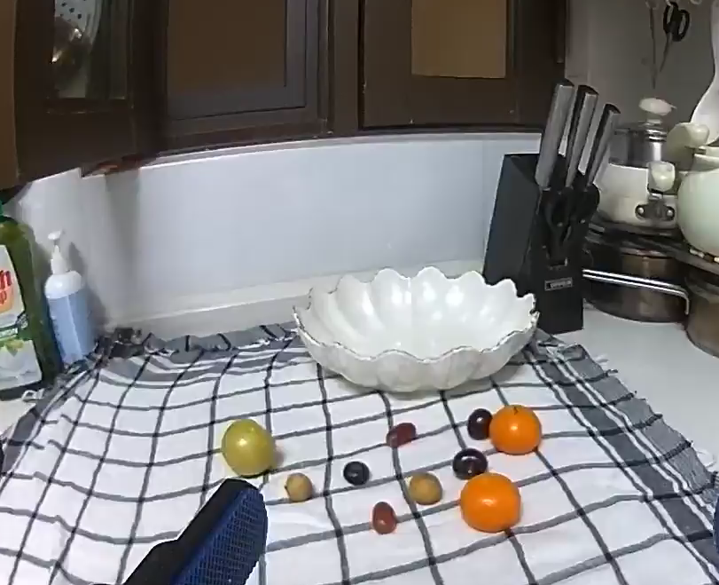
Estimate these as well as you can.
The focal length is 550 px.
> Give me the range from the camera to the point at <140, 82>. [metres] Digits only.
0.672
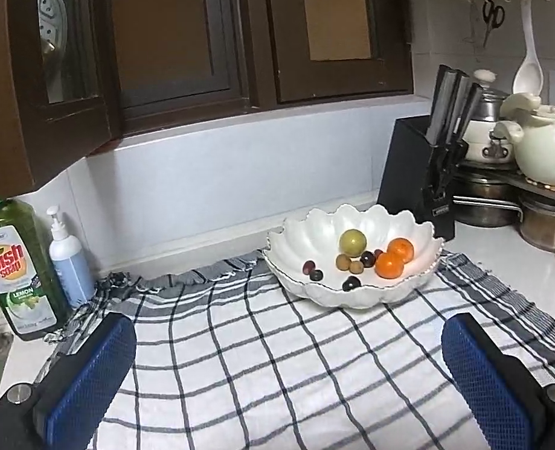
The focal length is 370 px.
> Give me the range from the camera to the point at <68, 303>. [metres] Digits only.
0.554
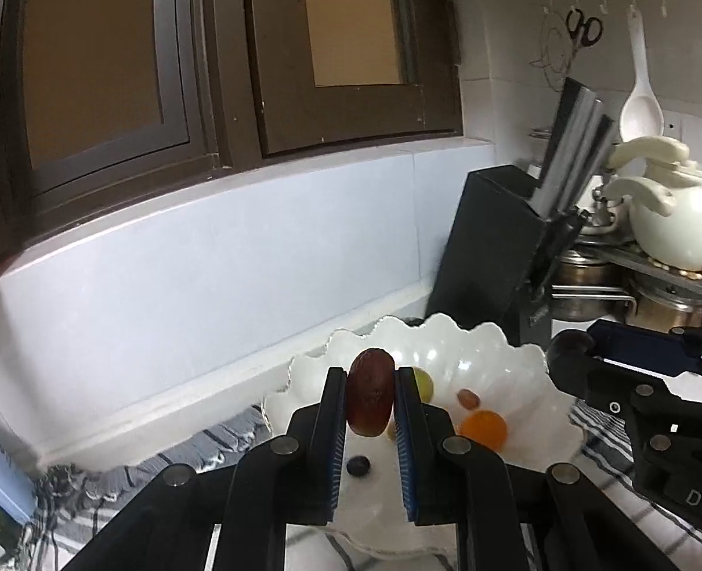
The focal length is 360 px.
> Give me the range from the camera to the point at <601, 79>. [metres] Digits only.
0.366
